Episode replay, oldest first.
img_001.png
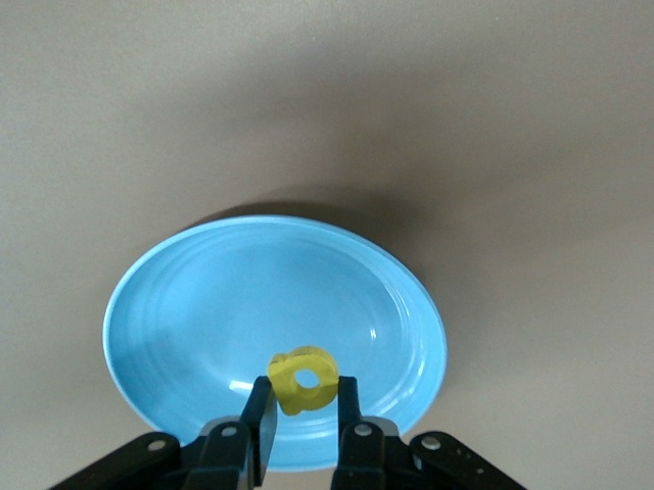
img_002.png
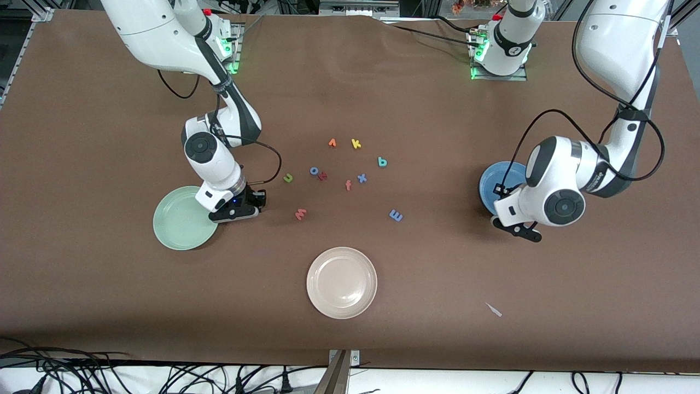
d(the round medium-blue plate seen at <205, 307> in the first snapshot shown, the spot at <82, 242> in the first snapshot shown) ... 0.077m
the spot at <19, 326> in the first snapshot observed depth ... 0.246m
